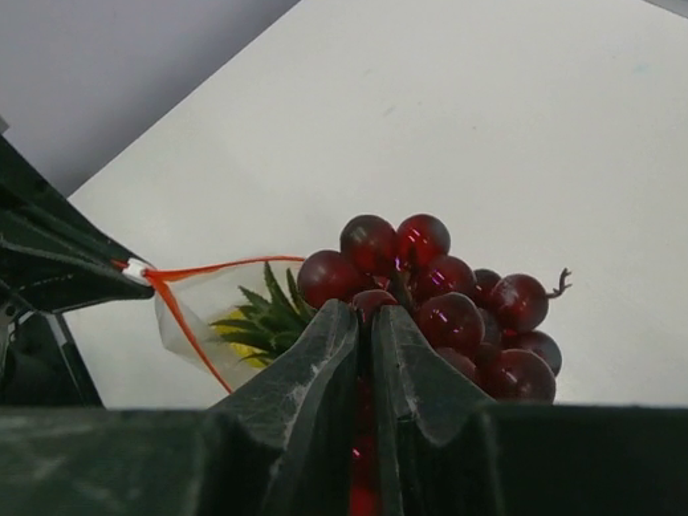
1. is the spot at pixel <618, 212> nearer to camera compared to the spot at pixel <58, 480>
No
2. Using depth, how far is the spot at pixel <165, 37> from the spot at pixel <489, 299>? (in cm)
72.5 centimetres
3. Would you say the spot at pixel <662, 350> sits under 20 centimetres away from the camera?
No
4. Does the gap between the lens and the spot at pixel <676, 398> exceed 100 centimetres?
No
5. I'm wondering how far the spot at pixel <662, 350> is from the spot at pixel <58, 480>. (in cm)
47.5 centimetres
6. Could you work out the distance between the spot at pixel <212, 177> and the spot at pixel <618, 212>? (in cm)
45.0 centimetres
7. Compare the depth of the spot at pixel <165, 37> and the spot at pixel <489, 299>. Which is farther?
The spot at pixel <165, 37>
